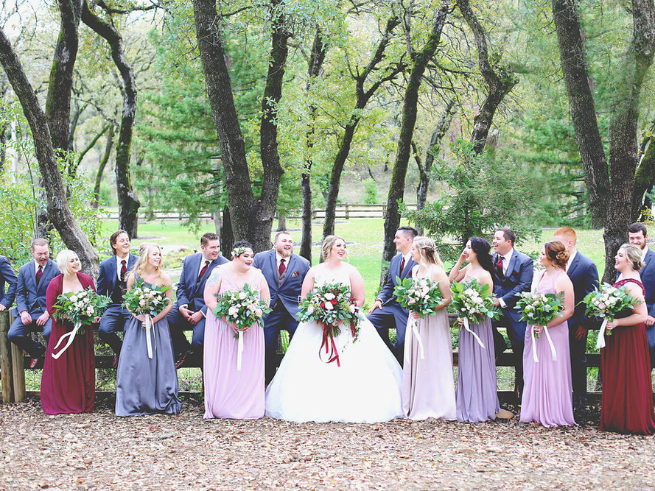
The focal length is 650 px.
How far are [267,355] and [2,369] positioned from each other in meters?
3.39

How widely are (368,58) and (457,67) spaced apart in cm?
396

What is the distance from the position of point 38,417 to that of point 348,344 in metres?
3.77

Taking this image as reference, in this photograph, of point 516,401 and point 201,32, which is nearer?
point 516,401

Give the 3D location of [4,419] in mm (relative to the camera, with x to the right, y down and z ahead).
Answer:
(-3812, 2063, 7728)

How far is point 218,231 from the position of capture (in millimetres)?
30905

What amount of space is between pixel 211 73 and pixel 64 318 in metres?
4.59

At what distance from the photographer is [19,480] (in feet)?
18.6

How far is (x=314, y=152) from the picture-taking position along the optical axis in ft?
62.2

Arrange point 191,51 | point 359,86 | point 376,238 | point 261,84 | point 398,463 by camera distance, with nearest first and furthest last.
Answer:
point 398,463, point 191,51, point 359,86, point 261,84, point 376,238

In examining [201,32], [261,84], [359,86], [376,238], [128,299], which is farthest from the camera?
[376,238]

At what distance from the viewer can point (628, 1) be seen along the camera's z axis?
32.6 feet

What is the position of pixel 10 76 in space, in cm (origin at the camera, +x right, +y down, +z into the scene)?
(-477, -255, 985)

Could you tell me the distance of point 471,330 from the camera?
7.38 meters

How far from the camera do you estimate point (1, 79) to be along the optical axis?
23.4 metres

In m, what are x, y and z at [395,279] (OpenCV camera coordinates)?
(0.84, 0.42, 8.01)

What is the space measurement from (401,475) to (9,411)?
17.0 feet

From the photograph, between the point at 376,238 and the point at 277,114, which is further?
the point at 376,238

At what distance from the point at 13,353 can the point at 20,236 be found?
4401mm

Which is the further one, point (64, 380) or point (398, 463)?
point (64, 380)

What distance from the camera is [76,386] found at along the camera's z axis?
7.94 metres

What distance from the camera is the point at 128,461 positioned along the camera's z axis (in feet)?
20.2

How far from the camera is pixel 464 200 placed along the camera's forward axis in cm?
1064
